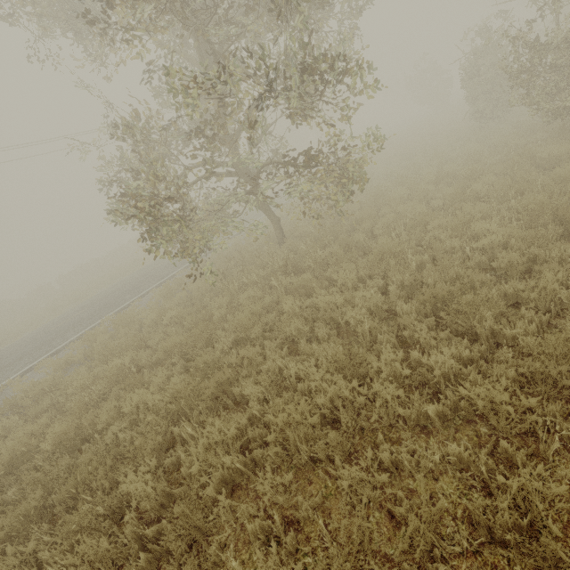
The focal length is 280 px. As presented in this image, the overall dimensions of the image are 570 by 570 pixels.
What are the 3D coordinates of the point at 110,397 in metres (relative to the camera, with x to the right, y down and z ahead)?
(-3.91, 2.53, 6.39)

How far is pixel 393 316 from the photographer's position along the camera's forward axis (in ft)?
17.6

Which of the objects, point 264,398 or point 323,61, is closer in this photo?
point 264,398

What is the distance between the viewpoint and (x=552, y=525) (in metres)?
2.09

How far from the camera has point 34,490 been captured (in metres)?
4.58

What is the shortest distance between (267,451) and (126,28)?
7.72 meters

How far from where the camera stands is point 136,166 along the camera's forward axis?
939 cm

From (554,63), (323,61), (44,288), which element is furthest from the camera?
(44,288)

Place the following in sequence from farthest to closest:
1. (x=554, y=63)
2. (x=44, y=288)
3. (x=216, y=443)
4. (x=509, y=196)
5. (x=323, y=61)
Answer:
(x=44, y=288) > (x=554, y=63) > (x=509, y=196) > (x=323, y=61) > (x=216, y=443)

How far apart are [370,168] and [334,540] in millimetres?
19191

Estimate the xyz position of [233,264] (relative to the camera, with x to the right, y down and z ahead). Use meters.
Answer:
(-1.96, -0.80, 10.91)

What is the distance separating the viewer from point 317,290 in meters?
6.61

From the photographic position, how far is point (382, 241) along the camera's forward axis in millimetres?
7297

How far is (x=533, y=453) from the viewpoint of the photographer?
2.76 metres

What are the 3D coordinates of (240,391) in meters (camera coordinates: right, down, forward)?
(-0.80, 1.89, 5.07)

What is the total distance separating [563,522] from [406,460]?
3.90 ft

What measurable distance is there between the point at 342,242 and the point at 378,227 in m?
1.15

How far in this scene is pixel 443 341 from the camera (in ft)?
13.5

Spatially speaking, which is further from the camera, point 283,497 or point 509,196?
point 509,196

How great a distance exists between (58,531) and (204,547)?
2040 mm

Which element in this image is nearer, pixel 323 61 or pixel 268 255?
pixel 323 61

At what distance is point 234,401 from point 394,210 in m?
7.61
